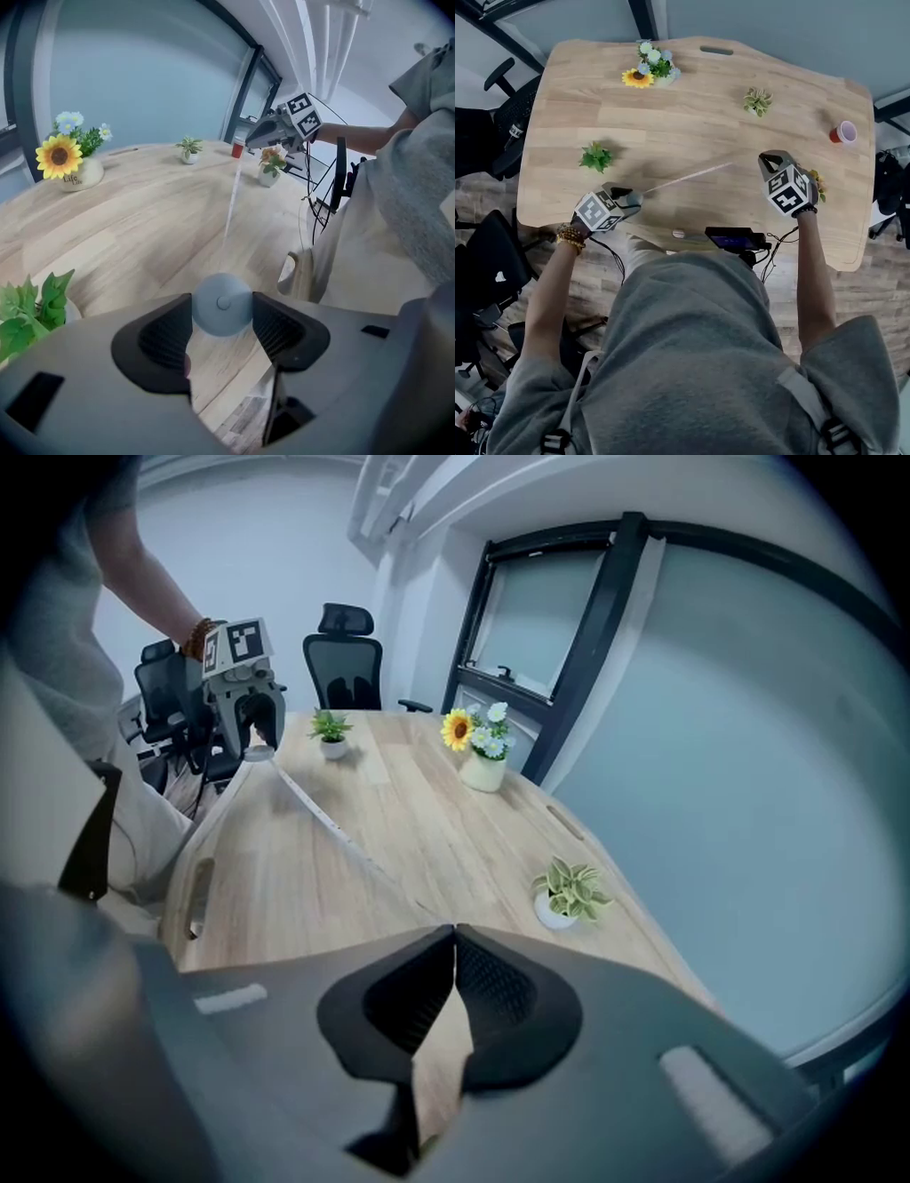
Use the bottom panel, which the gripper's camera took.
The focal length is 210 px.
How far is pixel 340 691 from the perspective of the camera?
100.8 centimetres

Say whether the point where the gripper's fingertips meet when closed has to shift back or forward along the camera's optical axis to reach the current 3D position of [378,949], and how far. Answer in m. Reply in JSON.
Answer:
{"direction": "back", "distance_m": 0.028}

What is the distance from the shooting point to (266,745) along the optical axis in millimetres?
257

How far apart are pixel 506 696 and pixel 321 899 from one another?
110.1 cm

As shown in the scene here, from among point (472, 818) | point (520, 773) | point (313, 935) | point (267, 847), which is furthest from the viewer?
point (520, 773)

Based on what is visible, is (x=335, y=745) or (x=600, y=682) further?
(x=600, y=682)

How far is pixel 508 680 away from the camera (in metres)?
0.978

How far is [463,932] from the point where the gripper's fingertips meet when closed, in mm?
13

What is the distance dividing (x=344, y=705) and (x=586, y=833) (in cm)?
131.6

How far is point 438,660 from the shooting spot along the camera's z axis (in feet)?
3.823

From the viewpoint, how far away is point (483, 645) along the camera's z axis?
1.091 meters

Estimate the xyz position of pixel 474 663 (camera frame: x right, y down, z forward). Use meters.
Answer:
(0.120, -0.997, 1.195)

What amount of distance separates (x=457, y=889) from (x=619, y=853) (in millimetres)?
713

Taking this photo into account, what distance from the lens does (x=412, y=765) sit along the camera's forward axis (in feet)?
1.618

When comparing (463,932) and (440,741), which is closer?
(463,932)

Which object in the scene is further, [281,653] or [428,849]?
[281,653]

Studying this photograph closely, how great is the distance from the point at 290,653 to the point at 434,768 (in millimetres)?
1833

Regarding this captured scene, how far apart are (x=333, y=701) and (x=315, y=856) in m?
1.126

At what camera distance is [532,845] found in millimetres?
384

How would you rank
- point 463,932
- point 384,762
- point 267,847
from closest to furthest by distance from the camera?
point 463,932
point 267,847
point 384,762

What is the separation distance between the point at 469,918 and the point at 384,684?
6.776 feet

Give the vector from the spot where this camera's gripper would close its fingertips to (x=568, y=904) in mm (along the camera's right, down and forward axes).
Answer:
(135, 43, 113)

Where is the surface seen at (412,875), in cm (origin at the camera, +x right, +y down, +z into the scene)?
(-5.7, 7.3, 28.2)

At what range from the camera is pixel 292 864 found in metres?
0.243

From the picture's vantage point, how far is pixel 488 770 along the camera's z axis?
44.9 centimetres

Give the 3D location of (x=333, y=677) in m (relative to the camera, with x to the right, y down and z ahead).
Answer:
(-0.652, -0.767, 0.936)

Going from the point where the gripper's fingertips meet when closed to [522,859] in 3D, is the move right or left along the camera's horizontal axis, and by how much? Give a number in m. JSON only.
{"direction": "right", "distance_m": 0.121}
